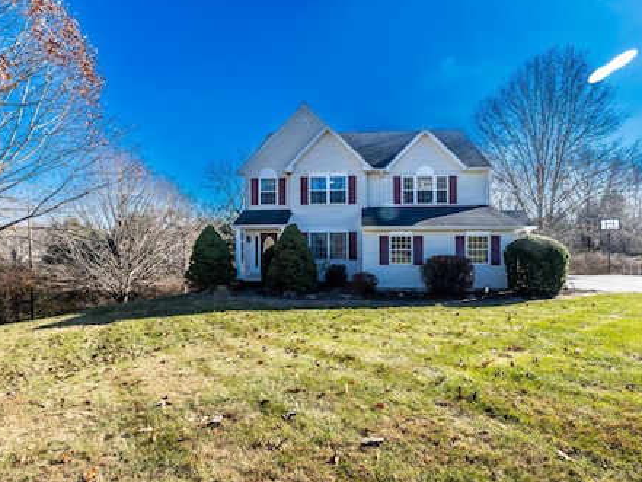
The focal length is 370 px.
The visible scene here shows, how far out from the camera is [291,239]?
50.7 feet

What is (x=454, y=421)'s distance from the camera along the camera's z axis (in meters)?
3.92

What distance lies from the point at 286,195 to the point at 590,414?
1674 cm

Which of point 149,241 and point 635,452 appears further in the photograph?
point 149,241

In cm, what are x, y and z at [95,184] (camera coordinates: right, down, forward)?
(-931, -235, 1588)

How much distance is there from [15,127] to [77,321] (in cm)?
583

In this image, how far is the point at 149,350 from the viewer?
792cm

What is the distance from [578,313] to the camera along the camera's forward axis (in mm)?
9568

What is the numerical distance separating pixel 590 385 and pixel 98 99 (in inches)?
539

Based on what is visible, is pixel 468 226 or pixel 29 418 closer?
pixel 29 418

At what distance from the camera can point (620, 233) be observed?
29589 mm

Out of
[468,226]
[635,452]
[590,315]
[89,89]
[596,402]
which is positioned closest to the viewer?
[635,452]

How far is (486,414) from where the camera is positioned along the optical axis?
404 cm

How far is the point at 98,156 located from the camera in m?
13.1

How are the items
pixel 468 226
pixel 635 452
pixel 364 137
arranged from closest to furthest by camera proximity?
pixel 635 452 → pixel 468 226 → pixel 364 137

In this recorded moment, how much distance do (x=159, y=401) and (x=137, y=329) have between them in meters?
5.63

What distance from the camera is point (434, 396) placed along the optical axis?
457 centimetres

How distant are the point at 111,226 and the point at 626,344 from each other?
1784 cm

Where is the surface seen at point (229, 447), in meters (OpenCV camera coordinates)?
(-0.90, 2.06, 3.66)

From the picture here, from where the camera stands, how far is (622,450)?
319 cm

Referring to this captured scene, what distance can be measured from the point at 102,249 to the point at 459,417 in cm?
1605

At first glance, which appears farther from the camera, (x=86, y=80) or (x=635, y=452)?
(x=86, y=80)

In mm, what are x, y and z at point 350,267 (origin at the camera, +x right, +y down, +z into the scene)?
(1524, 1312, 18026)
